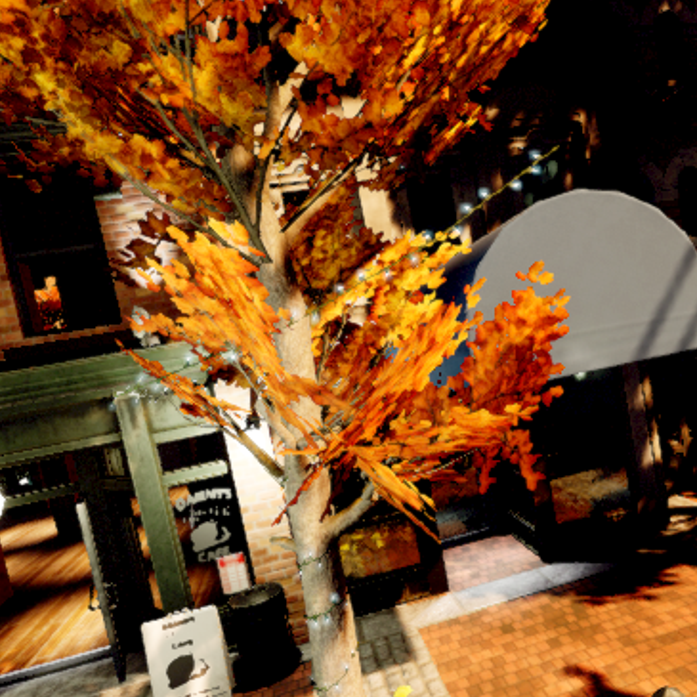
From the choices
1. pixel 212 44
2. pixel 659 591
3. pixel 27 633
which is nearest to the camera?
pixel 212 44

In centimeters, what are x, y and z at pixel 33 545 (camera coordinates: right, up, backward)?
(-781, -510, -1676)

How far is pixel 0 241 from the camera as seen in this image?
7.48 meters

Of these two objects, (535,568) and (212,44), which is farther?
(535,568)

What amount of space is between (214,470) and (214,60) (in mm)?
5166

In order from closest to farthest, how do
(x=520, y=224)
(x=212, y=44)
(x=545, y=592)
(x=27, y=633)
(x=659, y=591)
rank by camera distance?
(x=212, y=44) < (x=520, y=224) < (x=659, y=591) < (x=545, y=592) < (x=27, y=633)

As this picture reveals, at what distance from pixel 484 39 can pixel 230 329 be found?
278cm

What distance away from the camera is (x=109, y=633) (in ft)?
24.2

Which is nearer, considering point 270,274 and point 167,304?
point 270,274

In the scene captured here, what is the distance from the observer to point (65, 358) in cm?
722

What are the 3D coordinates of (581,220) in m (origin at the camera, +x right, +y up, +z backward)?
(1.67, 0.90, -4.18)

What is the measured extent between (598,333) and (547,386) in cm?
417

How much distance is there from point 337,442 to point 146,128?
162 inches

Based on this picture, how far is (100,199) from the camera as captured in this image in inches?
295

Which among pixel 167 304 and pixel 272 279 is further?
pixel 167 304

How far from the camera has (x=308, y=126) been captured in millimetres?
3601

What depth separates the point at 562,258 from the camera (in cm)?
416

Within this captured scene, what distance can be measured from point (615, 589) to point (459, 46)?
618 centimetres

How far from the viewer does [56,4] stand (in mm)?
3388

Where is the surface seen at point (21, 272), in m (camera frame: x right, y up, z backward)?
(-7.84, 1.79, -16.80)

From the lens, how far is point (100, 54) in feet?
11.5

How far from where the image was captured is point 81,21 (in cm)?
342

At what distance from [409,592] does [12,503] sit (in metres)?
5.10
